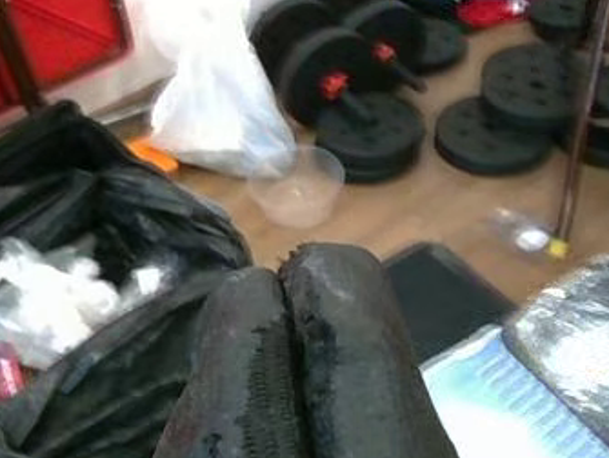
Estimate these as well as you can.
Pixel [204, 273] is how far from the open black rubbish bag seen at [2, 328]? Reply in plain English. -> Close to 0.270 m.
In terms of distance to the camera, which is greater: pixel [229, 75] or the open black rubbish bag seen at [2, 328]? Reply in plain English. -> Pixel [229, 75] is deeper.
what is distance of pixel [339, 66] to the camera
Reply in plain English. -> Roughly 1.359 m from the viewpoint.
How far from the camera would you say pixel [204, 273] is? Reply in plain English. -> Somewhere near 0.917 m.
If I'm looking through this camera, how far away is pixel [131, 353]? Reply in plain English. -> Roughly 0.879 m.
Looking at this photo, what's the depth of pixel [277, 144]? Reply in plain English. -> Somewhere near 1.320 m.
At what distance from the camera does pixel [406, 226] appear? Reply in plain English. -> 1.251 m, roughly.
